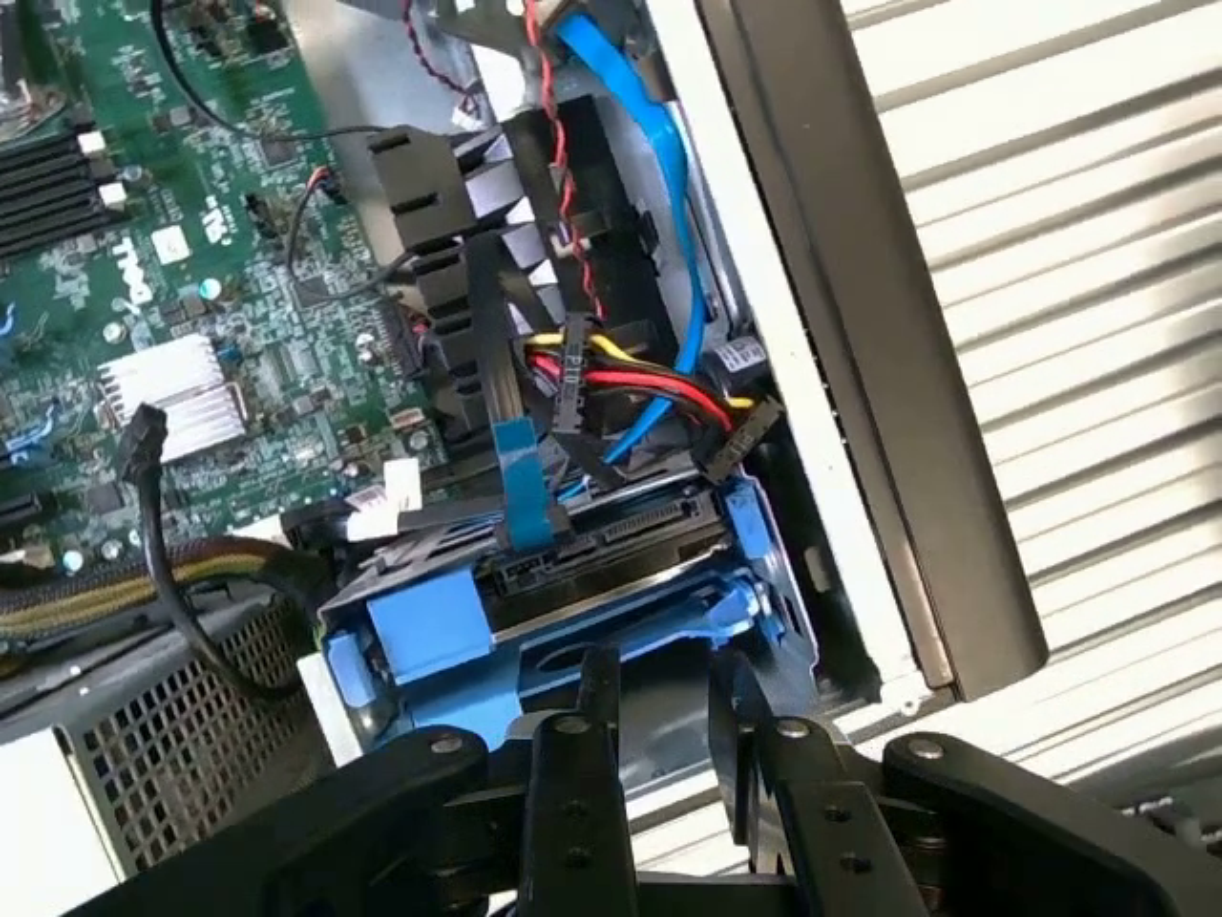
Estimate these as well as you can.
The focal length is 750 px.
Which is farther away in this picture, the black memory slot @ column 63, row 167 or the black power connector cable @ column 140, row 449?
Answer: the black memory slot
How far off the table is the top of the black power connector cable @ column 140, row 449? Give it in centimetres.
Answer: 12.1 centimeters
